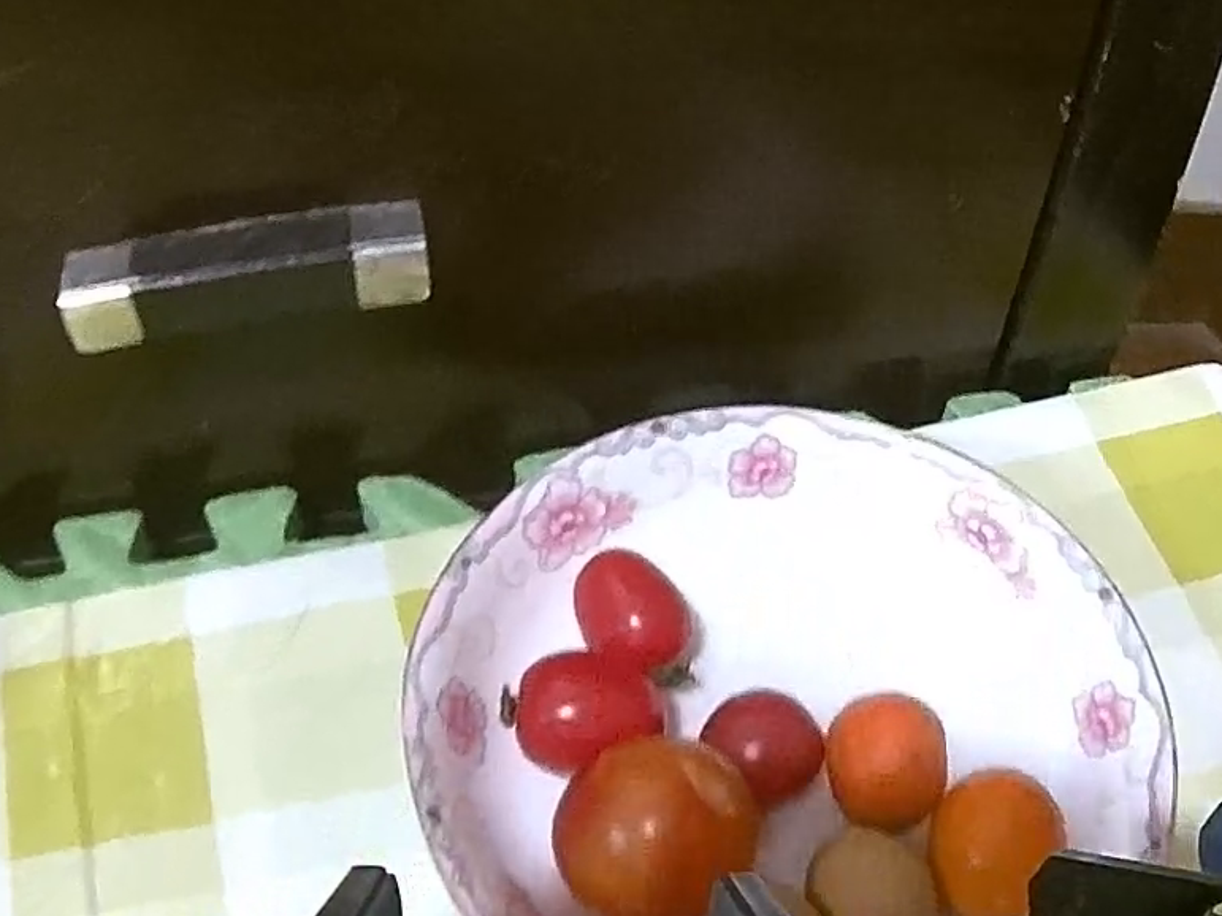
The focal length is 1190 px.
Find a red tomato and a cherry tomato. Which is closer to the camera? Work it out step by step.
Red tomato: pixel (579, 704), depth ≈ 26.8 cm
Cherry tomato: pixel (658, 818), depth ≈ 24.0 cm
Depths: 24.0 < 26.8
Answer: cherry tomato
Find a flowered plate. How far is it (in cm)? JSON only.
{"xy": [843, 553], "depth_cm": 32.0}
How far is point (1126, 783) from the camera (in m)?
0.263
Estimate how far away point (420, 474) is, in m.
0.353
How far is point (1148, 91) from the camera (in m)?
0.284
